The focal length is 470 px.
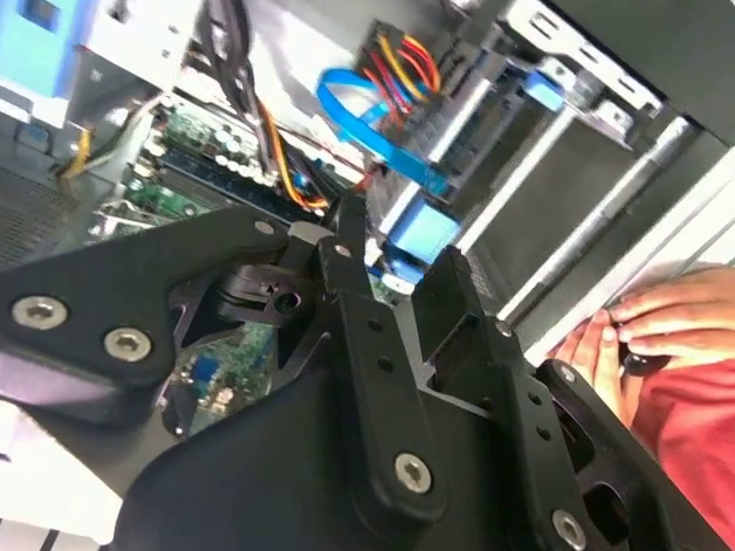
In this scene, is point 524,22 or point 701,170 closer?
point 524,22

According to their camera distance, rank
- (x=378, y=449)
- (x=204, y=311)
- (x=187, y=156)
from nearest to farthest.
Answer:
1. (x=378, y=449)
2. (x=204, y=311)
3. (x=187, y=156)

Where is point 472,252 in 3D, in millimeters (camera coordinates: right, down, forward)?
(76, -17, 339)

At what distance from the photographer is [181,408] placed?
39.3 cm

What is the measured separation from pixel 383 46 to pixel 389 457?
17.5 centimetres

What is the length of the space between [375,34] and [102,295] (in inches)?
6.57

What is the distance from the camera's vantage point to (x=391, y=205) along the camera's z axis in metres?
0.244

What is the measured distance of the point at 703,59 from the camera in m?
0.182

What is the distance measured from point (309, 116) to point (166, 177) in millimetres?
117

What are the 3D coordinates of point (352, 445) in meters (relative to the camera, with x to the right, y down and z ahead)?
(-0.002, 0.024, 0.067)

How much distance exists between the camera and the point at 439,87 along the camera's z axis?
0.846 ft

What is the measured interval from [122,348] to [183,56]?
158 mm

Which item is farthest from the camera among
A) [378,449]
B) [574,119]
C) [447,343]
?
[574,119]

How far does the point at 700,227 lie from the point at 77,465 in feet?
1.684

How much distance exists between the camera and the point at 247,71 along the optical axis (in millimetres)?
264

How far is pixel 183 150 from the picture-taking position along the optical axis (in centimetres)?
34.2

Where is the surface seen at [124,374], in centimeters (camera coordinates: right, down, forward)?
(-3.2, 1.3, 6.1)

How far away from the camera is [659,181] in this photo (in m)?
0.209

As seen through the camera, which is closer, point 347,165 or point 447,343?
point 447,343

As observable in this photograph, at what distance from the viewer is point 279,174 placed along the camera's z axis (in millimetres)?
335

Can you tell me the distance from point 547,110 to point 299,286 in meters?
0.158

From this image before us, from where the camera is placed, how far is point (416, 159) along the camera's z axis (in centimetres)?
18.5

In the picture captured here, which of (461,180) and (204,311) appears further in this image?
(461,180)
